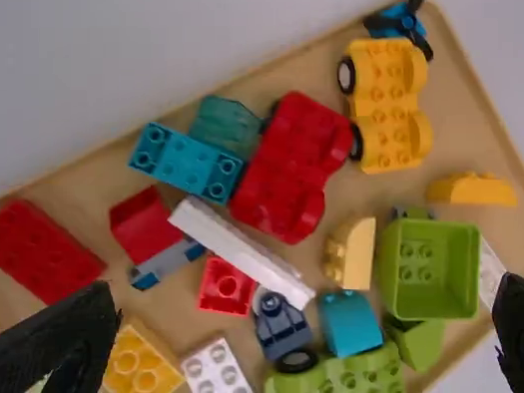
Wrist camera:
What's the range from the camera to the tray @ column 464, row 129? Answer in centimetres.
33.3 cm
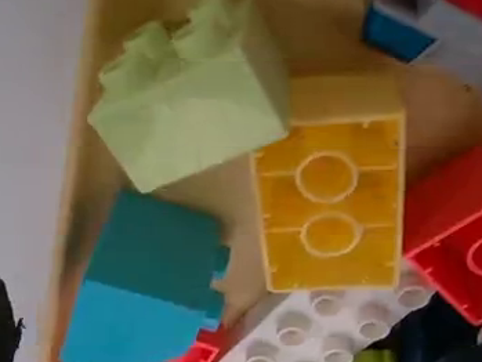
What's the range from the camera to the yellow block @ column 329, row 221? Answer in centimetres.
12.3 cm
